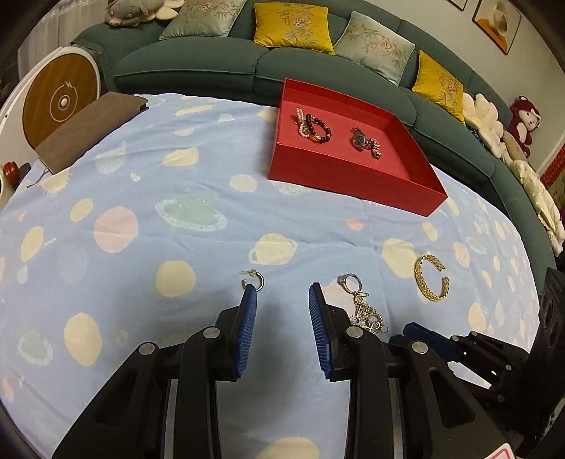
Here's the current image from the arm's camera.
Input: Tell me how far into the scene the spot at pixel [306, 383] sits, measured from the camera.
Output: Its depth is about 13.9 cm.
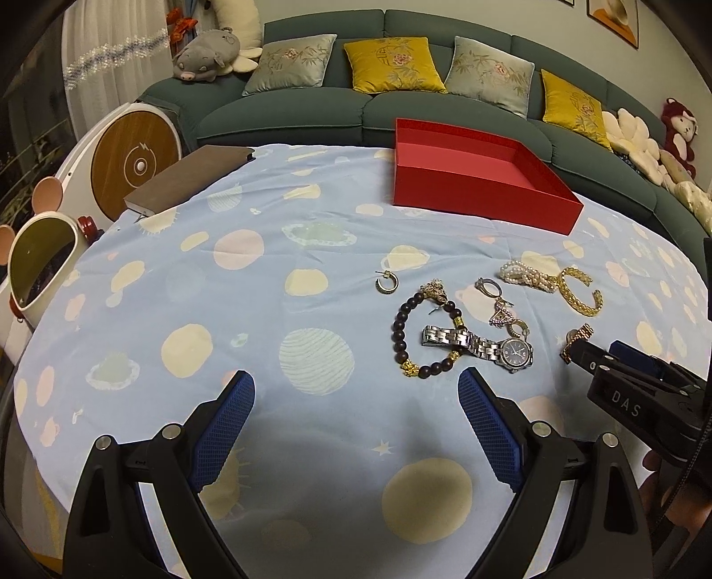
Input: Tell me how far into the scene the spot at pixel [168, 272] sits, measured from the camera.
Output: Its depth is about 22.6 cm.
